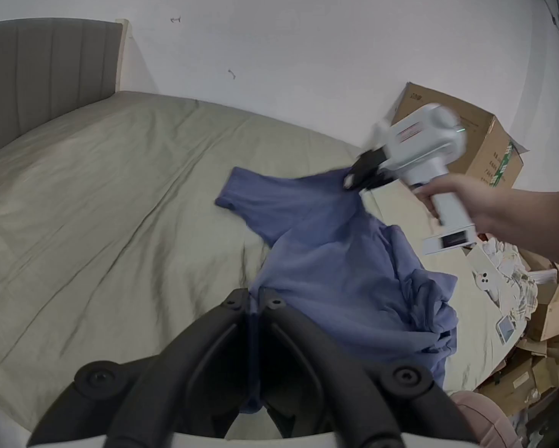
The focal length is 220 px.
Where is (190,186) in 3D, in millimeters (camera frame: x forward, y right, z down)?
(369, -162, -67)

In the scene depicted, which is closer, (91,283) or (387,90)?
(91,283)

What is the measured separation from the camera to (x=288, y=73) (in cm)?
87.4

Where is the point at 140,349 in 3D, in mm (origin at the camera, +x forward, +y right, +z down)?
(162, -130, 128)

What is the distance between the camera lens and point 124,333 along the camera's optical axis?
0.540 ft

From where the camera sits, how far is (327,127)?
1087mm

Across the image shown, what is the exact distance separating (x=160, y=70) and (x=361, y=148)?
117.1cm

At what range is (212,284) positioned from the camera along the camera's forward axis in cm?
24.9

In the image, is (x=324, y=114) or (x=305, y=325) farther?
(x=324, y=114)

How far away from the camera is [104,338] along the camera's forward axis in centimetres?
14.9

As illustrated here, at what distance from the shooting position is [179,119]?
61.6cm

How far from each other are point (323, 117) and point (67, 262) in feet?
3.872

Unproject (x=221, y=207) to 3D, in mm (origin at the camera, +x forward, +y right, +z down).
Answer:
(358, -99, -27)

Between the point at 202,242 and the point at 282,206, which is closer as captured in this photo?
the point at 202,242

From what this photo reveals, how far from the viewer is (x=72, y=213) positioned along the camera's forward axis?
22.3 cm

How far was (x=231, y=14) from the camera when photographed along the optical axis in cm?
64.4

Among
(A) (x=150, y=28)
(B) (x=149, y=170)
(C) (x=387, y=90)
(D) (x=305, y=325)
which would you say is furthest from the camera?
(C) (x=387, y=90)

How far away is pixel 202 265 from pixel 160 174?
0.218 meters

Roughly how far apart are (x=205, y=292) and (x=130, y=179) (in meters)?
0.260

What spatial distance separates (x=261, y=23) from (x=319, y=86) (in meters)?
0.424

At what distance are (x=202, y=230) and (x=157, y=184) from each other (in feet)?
0.445

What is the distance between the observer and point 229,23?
0.674 m

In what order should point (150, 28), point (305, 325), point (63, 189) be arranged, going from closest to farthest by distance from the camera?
point (305, 325) < point (63, 189) < point (150, 28)
